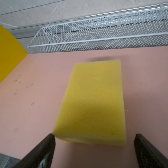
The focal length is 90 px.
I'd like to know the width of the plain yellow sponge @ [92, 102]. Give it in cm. 6.6 centimetres
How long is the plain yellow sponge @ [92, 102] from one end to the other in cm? 9.6 centimetres
